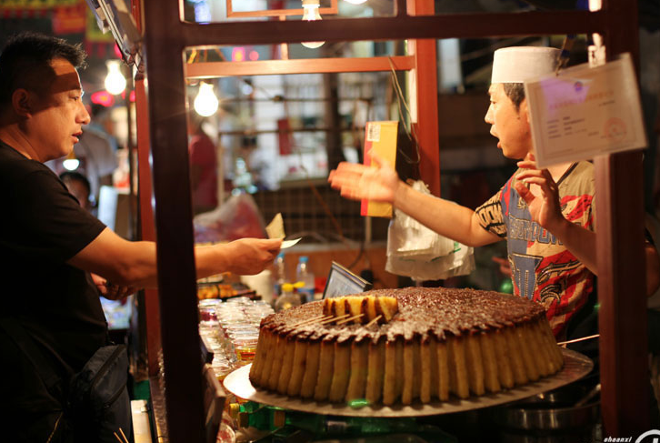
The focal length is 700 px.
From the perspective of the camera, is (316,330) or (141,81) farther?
(141,81)

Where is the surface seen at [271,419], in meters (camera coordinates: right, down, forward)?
(-0.18, 0.62, 2.20)

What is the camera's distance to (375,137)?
383 centimetres

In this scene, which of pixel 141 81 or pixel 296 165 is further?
pixel 296 165

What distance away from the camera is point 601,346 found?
5.99 ft

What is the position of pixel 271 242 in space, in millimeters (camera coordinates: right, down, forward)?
(-200, 71, 2397)

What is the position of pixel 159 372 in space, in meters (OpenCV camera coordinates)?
(-0.86, 0.76, 3.55)

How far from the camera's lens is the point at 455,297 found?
93.0 inches

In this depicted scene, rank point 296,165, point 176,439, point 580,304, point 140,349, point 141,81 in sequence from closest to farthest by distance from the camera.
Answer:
point 176,439 < point 580,304 < point 141,81 < point 140,349 < point 296,165

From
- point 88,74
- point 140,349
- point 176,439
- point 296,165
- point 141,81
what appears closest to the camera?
point 176,439

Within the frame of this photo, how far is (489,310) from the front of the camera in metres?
2.07

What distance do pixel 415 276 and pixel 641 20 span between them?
4517 millimetres

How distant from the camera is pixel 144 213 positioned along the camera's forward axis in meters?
4.06

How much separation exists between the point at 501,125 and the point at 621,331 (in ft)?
4.37

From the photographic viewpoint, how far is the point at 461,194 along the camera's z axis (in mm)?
8374

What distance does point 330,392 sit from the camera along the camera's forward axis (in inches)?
71.1

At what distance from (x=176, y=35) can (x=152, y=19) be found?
0.21 ft

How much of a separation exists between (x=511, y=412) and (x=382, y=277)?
4.50 meters

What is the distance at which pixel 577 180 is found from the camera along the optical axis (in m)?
2.70

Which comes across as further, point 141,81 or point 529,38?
point 529,38

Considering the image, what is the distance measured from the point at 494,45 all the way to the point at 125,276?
8186 mm

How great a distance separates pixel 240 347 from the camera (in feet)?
9.42

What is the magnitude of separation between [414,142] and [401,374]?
2.28m
